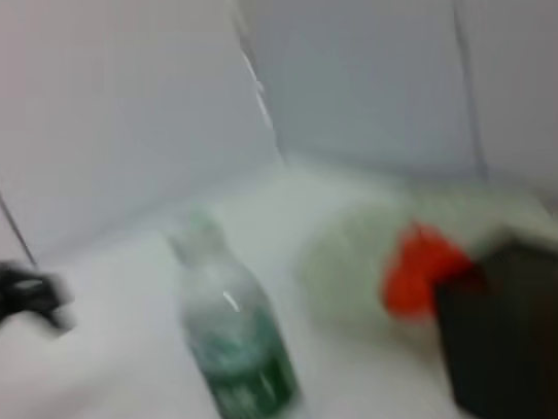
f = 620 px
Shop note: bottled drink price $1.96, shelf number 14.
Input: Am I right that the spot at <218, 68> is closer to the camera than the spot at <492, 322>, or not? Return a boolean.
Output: false
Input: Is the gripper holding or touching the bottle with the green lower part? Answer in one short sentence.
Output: No, the bottle is standing clear of any gripper parts in view.
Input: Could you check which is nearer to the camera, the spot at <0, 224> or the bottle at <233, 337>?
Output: bottle at <233, 337>
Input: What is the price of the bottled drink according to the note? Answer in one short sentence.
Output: The bottled drink costs $1.96.
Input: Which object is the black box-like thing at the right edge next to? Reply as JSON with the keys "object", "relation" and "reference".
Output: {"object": "black box-like thing", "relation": "next to", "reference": "red object"}
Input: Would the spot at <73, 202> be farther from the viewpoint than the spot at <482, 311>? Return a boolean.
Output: true
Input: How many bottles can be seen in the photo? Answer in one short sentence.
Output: There is one bottle.
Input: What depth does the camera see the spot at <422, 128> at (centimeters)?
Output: 75.5
